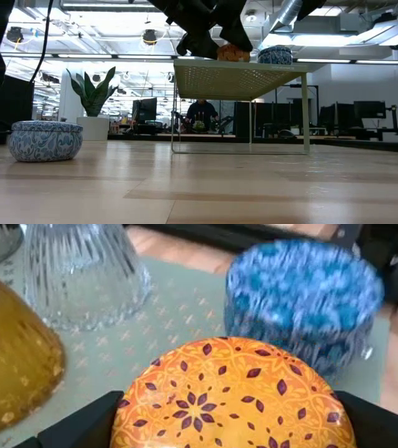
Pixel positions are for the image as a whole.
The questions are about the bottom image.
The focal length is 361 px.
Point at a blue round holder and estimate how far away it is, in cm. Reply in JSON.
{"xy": [304, 302], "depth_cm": 15.0}
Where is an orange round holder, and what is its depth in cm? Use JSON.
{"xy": [233, 438], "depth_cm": 9.2}
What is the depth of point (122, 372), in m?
0.17
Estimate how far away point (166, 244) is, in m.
0.55
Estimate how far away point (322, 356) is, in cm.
14.9
